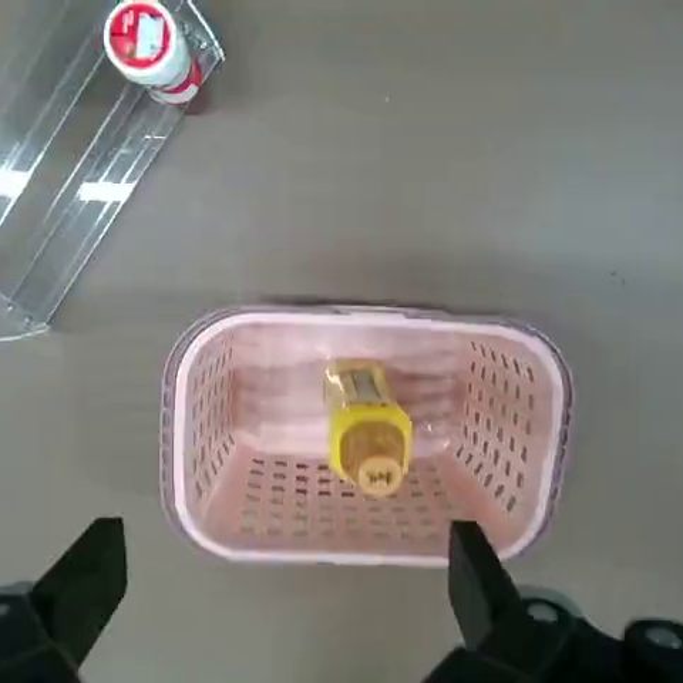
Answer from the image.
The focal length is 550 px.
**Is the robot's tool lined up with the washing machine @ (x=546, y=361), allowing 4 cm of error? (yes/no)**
I can't tell, because I don't see any washing machine.

